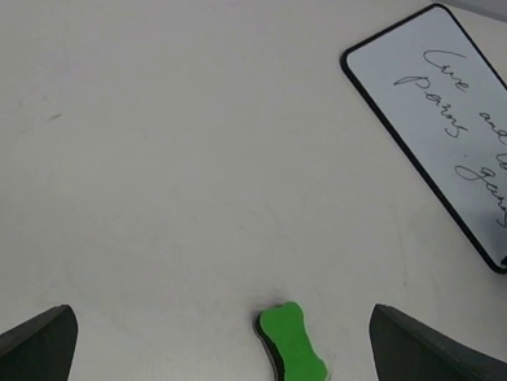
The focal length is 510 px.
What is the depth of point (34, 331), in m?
0.12
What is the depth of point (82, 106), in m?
0.42
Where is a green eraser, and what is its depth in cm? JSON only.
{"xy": [280, 327], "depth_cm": 41.4}
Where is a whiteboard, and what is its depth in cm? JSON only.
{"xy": [423, 75], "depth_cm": 58.2}
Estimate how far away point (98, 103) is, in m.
0.43
